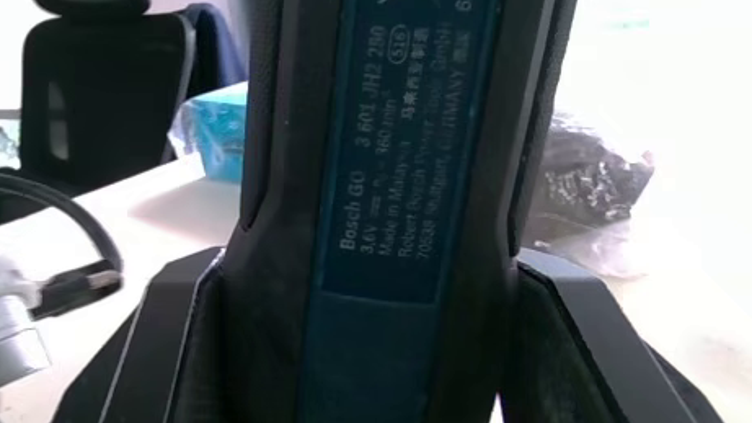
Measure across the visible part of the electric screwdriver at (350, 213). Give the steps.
Physical size ≈ 3.1 cm
Edges: (242, 202), (519, 231)
Apparent size = √((519 − 242)² + (231 − 202)²) = 279 px
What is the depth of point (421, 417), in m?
0.075
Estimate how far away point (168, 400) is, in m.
0.061
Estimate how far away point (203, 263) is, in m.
0.084
